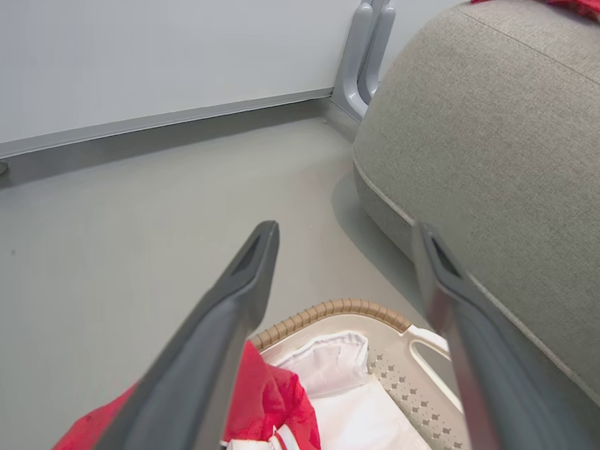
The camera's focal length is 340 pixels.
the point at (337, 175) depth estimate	59.7 centimeters
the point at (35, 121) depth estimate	39.3 centimeters
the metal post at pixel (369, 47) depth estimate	62.8 centimeters
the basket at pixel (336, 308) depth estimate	25.5 centimeters
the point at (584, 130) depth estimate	23.5 centimeters
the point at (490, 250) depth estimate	31.7 centimeters
